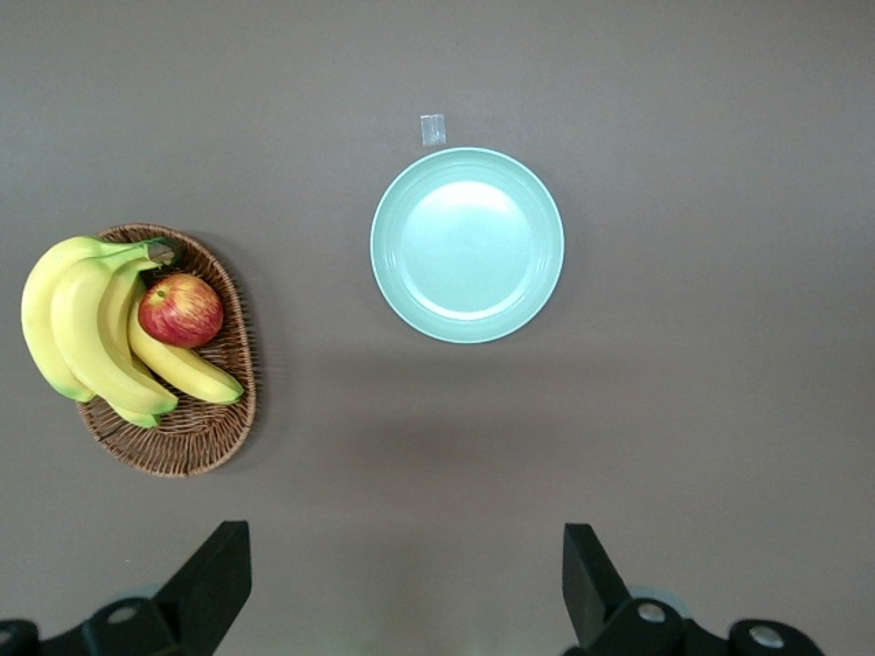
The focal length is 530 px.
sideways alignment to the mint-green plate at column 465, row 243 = 0.034 m to the right.
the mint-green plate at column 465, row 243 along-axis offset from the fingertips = 0.404 m.
